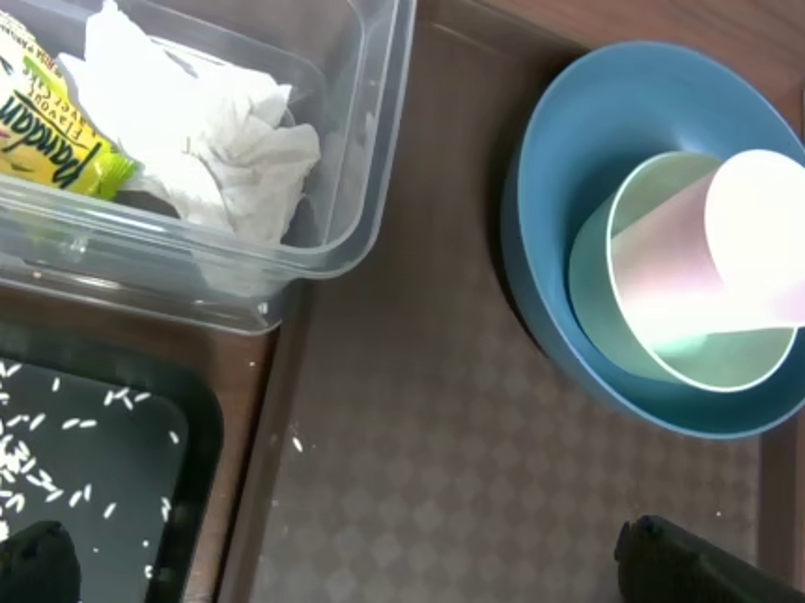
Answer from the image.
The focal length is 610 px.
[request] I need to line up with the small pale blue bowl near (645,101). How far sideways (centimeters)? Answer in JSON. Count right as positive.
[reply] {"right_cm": 16.7}
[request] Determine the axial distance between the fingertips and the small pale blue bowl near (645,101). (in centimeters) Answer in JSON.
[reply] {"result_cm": 28.7}
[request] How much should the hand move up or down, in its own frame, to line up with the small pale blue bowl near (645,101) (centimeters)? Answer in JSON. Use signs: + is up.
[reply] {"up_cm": 4.3}
